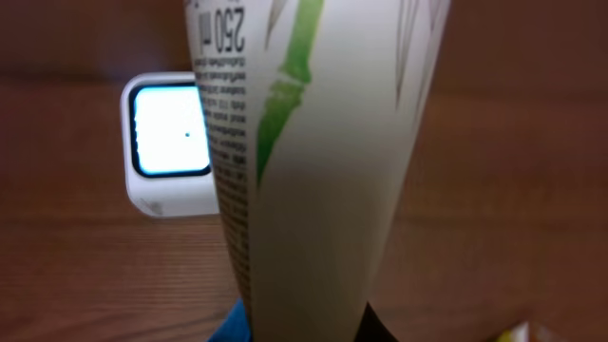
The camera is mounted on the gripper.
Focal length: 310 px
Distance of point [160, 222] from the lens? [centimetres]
31.0 cm
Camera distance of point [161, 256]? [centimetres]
30.0 cm
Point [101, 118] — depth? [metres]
0.340 m
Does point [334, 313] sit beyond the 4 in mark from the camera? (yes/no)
No
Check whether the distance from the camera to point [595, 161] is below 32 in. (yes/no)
Yes
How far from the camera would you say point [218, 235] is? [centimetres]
31.2 cm
